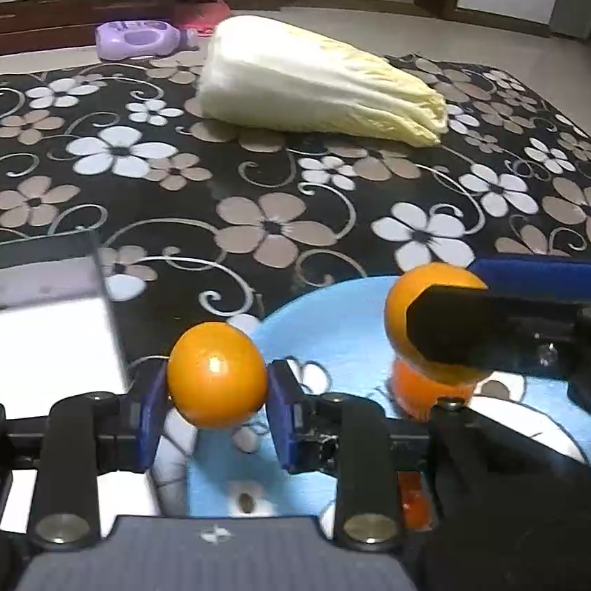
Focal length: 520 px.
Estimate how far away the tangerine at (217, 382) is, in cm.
15.4
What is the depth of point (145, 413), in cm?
11.4
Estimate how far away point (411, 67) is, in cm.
54.1
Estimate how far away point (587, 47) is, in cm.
259.9
